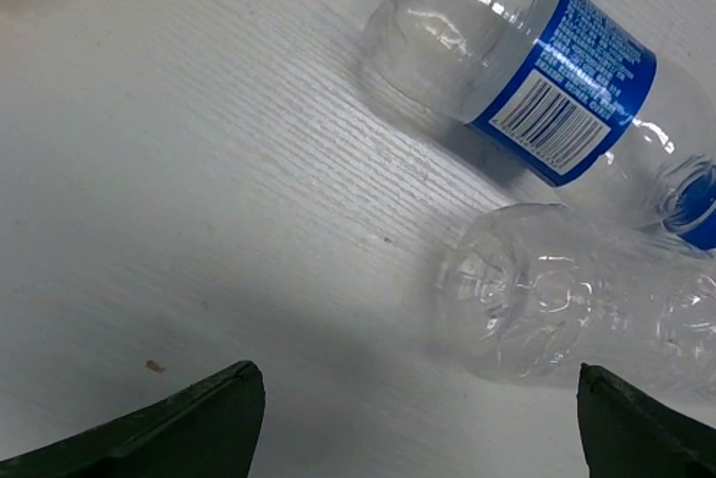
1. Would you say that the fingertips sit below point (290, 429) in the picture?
No.
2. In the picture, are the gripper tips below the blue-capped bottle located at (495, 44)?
Yes.
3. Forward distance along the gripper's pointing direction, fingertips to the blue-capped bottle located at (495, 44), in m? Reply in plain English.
The remaining forward travel before the fingers are even with the blue-capped bottle located at (495, 44) is 0.095 m.
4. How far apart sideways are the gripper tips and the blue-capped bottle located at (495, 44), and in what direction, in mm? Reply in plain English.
Relative to the jaws, the side-to-side position of the blue-capped bottle located at (495, 44) is 23 mm right.
